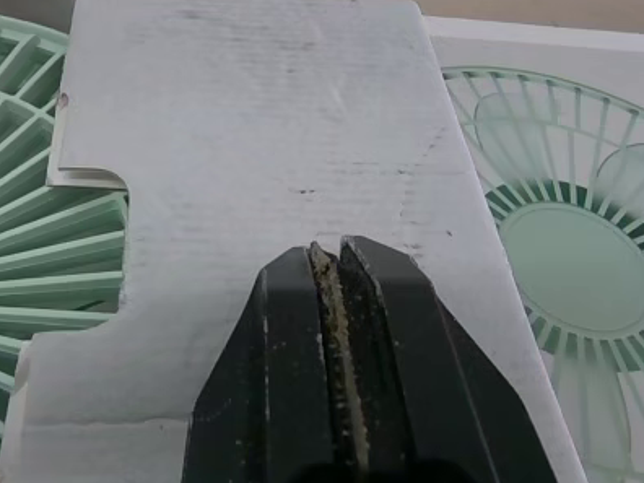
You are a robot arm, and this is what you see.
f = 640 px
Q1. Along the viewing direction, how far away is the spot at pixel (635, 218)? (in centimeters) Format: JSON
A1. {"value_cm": 12.9}

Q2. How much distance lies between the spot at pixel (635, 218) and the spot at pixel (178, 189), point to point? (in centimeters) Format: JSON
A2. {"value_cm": 8.9}

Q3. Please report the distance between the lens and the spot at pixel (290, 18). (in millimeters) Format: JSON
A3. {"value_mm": 140}

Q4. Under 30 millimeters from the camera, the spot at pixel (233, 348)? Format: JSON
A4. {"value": false}

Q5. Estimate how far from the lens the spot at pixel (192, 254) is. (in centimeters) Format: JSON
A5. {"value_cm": 10.2}

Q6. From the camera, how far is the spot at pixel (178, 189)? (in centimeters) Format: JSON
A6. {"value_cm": 10.9}

